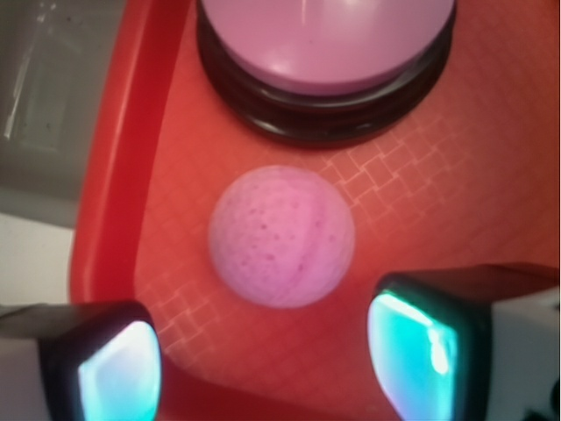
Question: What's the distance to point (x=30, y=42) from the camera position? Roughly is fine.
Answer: approx. 6 inches

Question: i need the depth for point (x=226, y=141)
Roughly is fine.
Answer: approx. 4 inches

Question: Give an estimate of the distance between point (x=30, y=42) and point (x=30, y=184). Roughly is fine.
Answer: approx. 3 inches

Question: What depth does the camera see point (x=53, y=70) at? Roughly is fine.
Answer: approx. 5 inches

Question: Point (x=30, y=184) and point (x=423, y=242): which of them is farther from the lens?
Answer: point (x=30, y=184)

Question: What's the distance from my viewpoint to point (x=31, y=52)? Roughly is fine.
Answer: approx. 6 inches

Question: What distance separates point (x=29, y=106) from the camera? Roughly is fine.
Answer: approx. 5 inches

